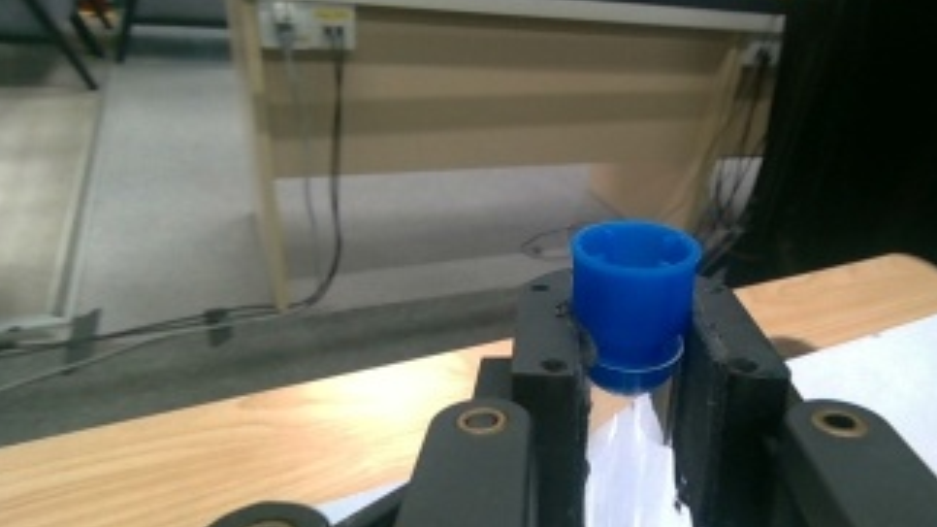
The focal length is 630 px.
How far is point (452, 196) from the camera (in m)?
2.19
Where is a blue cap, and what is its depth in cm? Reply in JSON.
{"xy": [635, 254], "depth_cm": 10.1}
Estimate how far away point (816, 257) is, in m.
1.48
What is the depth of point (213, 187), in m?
2.02
